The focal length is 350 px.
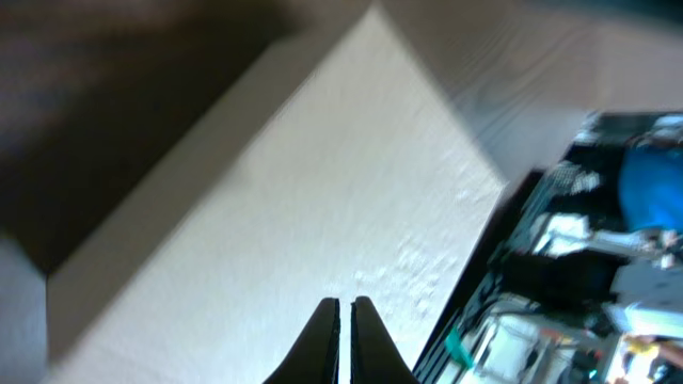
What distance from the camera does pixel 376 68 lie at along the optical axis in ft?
0.556

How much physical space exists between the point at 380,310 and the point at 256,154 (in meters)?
0.097

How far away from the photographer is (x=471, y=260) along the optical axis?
1.463 ft

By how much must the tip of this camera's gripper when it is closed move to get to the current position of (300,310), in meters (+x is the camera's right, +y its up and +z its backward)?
(-0.018, -0.016, -0.050)

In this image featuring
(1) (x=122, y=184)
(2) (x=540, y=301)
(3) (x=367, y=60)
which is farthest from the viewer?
(2) (x=540, y=301)

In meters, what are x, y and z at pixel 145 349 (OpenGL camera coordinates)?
(-0.065, -0.051, -0.111)

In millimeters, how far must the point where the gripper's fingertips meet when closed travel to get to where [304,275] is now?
52

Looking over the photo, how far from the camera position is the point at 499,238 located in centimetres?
48.1

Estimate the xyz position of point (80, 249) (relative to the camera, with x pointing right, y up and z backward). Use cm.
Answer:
(-14.0, -3.0, -18.1)

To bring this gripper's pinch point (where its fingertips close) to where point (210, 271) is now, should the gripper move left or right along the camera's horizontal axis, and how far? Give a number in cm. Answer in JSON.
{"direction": "left", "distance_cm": 4.6}

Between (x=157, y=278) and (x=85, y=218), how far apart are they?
0.107 m

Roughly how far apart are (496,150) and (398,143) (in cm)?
36.4

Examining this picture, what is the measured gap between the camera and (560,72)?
1.987 feet

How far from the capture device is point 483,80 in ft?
1.432

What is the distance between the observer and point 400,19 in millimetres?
320

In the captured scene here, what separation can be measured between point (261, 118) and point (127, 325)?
0.086 meters

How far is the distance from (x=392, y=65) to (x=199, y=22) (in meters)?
0.122

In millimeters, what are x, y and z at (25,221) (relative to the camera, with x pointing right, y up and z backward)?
(-156, -14, -168)

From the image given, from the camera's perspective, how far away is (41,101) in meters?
0.165

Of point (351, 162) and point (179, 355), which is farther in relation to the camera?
point (351, 162)

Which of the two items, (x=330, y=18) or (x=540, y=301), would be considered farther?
(x=540, y=301)

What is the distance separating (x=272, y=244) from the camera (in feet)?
0.445

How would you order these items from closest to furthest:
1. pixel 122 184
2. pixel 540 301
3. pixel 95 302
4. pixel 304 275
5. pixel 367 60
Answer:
pixel 95 302, pixel 304 275, pixel 367 60, pixel 122 184, pixel 540 301

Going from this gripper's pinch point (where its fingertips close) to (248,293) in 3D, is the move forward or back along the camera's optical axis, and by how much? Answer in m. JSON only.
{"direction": "forward", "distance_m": 0.036}

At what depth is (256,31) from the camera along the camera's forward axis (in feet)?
0.759

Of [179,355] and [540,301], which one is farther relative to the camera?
[540,301]

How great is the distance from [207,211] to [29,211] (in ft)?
0.388
